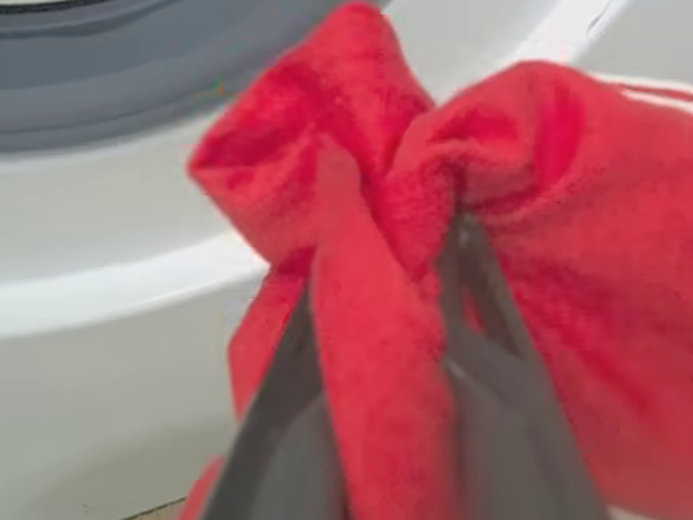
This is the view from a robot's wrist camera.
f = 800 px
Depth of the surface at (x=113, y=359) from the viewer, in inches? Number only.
15.2

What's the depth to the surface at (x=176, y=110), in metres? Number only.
0.309

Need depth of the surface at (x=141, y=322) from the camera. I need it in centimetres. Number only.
36.9

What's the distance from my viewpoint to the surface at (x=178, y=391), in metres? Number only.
0.425

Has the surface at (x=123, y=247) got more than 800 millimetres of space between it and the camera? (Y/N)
N.

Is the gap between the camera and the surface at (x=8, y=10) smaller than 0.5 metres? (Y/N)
Y.

